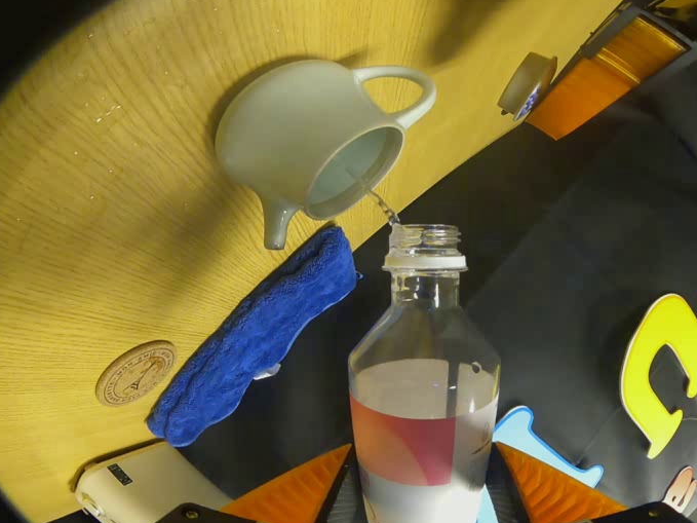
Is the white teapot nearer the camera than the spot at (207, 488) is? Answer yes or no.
Yes.

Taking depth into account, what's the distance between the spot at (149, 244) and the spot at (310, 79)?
About 12.7 cm.

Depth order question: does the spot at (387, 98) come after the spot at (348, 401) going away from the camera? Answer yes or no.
No.

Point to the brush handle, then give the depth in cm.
Can't see any brush handle.

